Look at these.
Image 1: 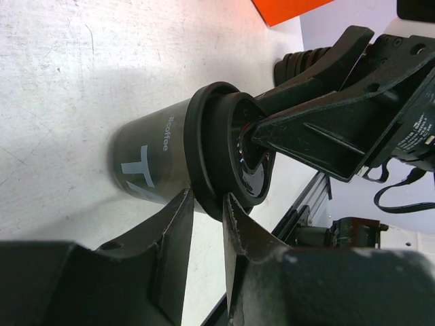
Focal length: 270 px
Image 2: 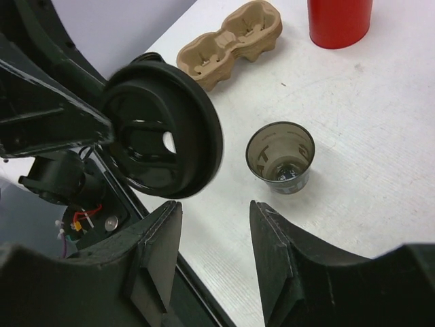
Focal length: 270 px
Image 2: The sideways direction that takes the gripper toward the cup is right.
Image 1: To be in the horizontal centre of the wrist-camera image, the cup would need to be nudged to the right.
